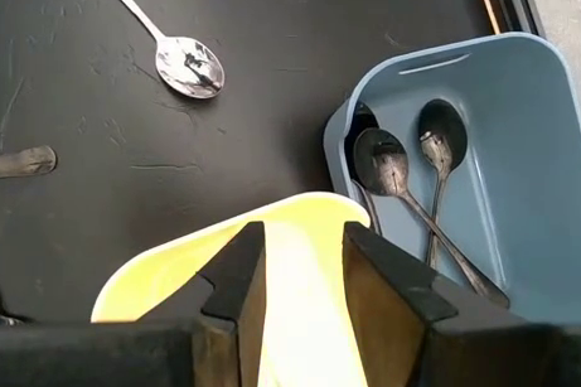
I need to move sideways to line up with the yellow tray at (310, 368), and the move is 0.8 in to the right.
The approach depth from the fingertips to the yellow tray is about 4.6 in.
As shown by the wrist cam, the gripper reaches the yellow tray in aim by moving down.
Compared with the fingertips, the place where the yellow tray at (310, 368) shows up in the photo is lower.
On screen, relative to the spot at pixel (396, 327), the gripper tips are higher.
